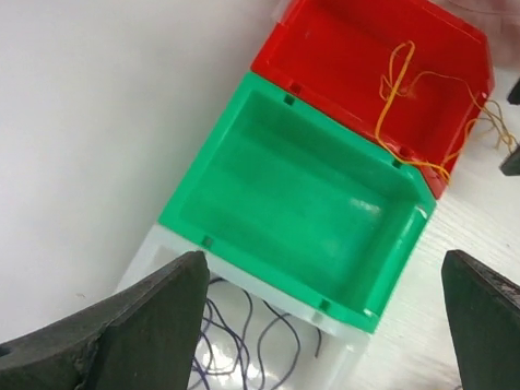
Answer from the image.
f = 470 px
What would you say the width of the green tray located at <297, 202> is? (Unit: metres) ~0.119 metres.
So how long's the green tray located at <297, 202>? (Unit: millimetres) ~174 millimetres.
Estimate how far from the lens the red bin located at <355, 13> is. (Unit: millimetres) ~396 millimetres.
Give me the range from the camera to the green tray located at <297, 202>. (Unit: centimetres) ~40.0 centimetres.
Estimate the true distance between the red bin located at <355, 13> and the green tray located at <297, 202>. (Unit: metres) ~0.166 metres.
